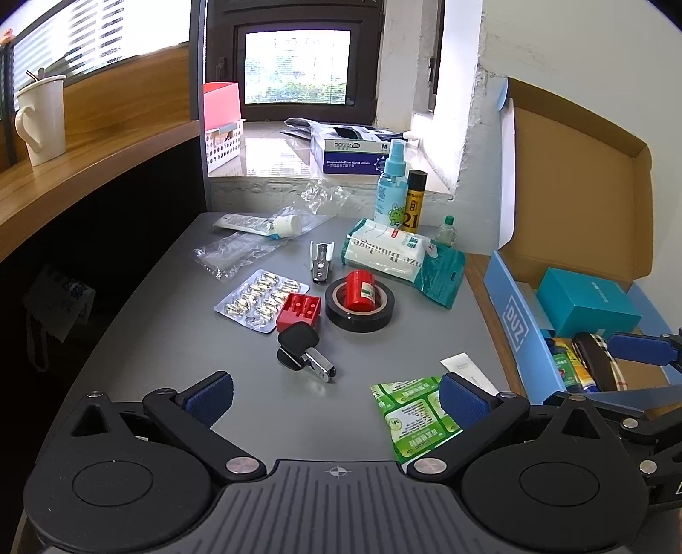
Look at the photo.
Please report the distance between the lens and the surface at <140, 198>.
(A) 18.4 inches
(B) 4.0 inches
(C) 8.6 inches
(A)
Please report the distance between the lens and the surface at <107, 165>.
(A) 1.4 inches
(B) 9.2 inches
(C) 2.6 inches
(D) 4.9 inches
(B)
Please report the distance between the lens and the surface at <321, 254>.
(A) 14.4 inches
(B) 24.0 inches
(A)
